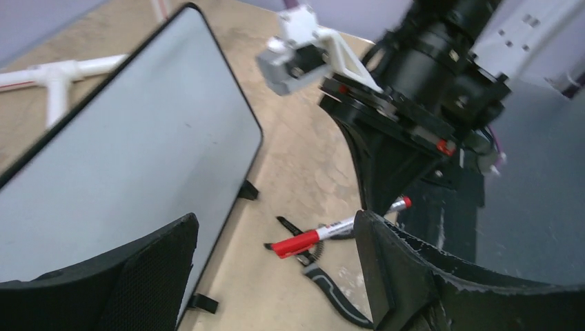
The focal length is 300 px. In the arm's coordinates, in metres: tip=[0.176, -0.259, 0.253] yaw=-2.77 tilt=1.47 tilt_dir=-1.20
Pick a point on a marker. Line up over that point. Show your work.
Marker: pixel (297, 244)
Where the gripper would land: (275, 309)
Error right in the picture ≈ 0.017 m
Error up in the picture ≈ 0.029 m
Picture right, in the arm's axes = (cos(yaw), sin(yaw)) = (cos(-2.77), sin(-2.77)) = (-0.932, -0.363)
Picture up, in the arm's axes = (-sin(yaw), cos(yaw)) = (0.363, -0.932)
Move = error right · picture right + error up · picture up = 0.017 · (-0.932, -0.363) + 0.029 · (0.363, -0.932) = (-0.005, -0.033) m
Goal = tip + move = (0.176, -0.259) + (-0.005, -0.033) = (0.171, -0.292) m
Distance to move = √((-0.005)² + (-0.033)²) = 0.033 m
Lined up before moving (within 0.02 m)? 0.033 ≥ 0.02, so no
